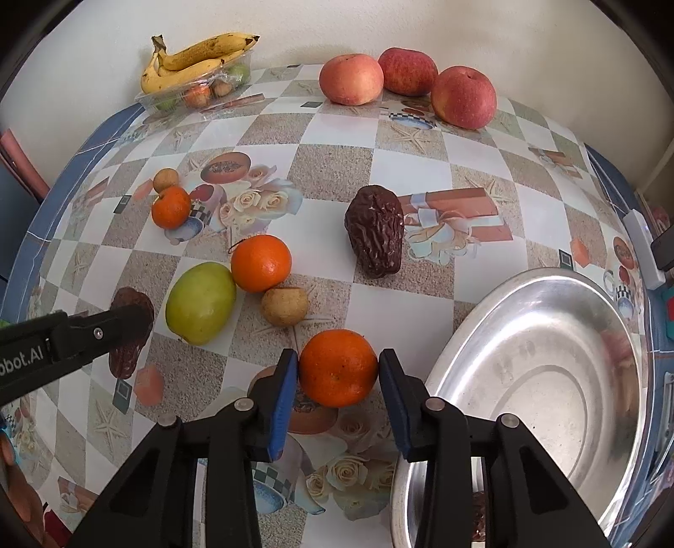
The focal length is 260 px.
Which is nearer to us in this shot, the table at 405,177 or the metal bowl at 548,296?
the metal bowl
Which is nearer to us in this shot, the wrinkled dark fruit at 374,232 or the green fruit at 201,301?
the green fruit
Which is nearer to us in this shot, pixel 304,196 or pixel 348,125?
pixel 304,196
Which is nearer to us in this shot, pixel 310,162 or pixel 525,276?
pixel 525,276
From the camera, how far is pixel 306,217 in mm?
approximately 184 mm
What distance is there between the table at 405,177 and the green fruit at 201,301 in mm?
approximately 173 mm
